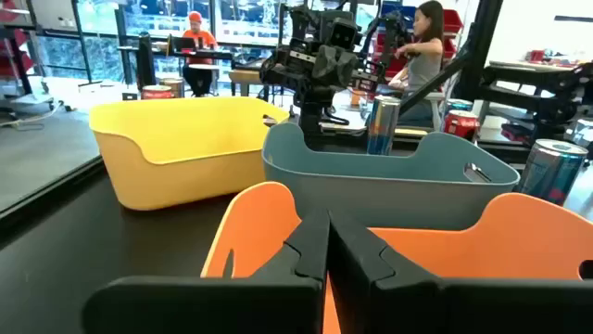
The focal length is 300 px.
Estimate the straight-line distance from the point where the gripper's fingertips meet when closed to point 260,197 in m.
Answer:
0.14

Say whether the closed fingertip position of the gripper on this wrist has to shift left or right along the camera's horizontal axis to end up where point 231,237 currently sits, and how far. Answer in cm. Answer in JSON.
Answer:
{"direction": "left", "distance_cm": 5.8}

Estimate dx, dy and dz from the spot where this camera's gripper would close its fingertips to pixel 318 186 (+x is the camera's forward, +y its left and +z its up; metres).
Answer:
(0.159, -0.007, 0.005)

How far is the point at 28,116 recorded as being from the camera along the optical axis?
2.85 meters

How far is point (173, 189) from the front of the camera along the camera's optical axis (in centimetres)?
40.1

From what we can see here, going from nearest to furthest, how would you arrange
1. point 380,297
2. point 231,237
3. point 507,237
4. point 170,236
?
1. point 380,297
2. point 231,237
3. point 507,237
4. point 170,236

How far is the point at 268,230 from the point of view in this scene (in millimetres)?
255

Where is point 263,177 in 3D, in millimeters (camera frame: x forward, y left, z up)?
(482, 58, -12)

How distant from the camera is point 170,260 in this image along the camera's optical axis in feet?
1.00

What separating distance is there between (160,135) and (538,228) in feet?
1.76

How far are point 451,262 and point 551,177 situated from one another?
0.21 m

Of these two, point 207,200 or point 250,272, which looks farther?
point 207,200

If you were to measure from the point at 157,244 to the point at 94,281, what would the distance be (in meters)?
0.07

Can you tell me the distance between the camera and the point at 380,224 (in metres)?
0.29

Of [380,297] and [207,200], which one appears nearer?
[380,297]

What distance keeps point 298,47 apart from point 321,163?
0.25 meters

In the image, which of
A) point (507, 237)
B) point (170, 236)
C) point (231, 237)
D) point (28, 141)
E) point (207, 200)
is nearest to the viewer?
point (231, 237)

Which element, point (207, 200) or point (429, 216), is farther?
point (207, 200)

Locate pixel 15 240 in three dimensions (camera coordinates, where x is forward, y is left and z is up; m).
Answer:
(0.315, 0.302, -0.075)

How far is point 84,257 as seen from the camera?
29.7 centimetres

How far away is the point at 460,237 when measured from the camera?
0.29m

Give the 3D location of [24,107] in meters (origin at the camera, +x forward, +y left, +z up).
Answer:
(2.963, 2.747, 0.626)

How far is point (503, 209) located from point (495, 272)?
0.06 m

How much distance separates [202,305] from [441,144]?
0.45 metres

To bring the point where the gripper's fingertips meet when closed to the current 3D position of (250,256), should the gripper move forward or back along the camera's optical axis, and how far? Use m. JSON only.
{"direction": "forward", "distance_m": 0.129}

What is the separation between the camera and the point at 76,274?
278 mm

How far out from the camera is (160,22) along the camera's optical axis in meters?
3.39
